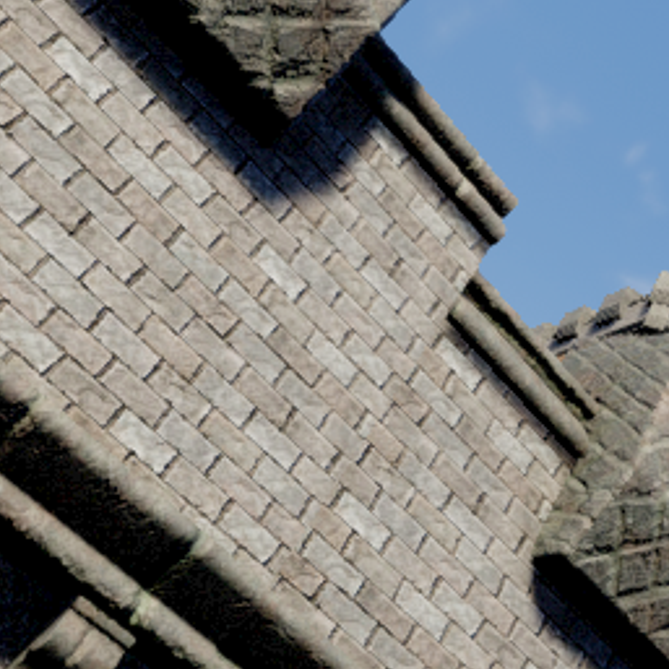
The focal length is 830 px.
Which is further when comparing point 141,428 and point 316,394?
point 316,394

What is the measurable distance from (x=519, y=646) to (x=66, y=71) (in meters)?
3.78

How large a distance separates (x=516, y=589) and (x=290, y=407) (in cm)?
175

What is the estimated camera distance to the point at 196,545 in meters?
3.62

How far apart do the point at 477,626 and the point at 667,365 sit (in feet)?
6.88

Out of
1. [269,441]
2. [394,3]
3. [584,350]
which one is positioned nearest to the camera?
[269,441]

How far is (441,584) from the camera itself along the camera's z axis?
4.37 m

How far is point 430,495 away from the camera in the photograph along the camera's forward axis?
4.53 m

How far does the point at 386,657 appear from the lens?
405 cm

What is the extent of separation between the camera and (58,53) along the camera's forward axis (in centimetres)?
413

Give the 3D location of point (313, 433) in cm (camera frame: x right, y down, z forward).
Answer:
(-11, 53, 421)

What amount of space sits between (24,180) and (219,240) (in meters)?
0.94

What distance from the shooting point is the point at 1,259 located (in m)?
3.65

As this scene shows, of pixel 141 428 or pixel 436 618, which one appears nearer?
pixel 141 428

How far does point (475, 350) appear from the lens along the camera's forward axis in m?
5.03

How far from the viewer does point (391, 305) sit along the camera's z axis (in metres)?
4.75

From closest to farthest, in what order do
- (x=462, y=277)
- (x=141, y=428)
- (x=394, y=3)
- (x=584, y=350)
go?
(x=141, y=428)
(x=394, y=3)
(x=462, y=277)
(x=584, y=350)

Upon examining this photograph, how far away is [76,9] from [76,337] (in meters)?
1.63

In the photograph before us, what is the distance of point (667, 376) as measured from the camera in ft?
17.1

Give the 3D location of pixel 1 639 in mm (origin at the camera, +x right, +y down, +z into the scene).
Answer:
(-1510, 1387, 3557)

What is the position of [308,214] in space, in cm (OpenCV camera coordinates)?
(-14, -59, 463)

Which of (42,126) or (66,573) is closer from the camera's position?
(66,573)

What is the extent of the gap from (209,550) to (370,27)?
2.75 m
